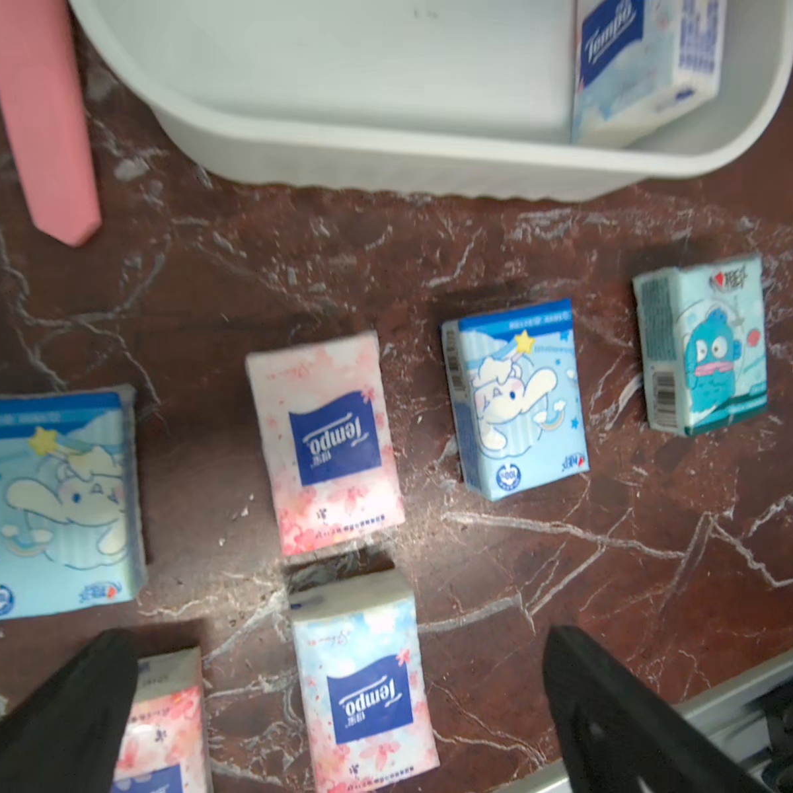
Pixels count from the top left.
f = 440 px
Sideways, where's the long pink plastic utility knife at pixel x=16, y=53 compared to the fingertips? left by 11.6 cm
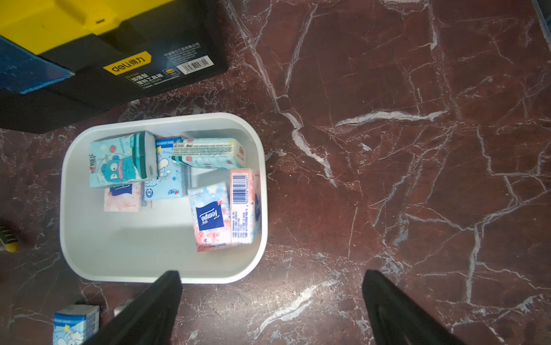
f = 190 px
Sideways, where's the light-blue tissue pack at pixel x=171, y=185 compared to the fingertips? left by 12.9 cm
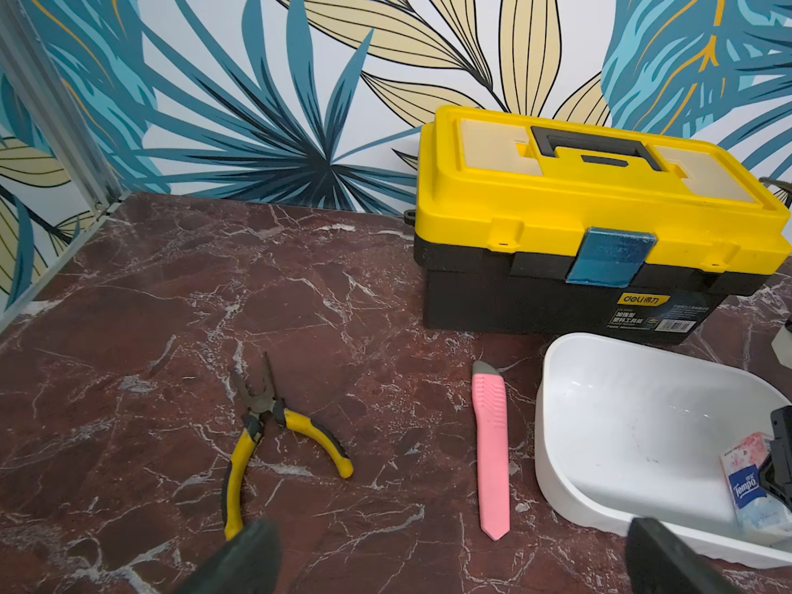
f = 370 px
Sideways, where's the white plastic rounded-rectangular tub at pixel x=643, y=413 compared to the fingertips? right by 20.5 cm
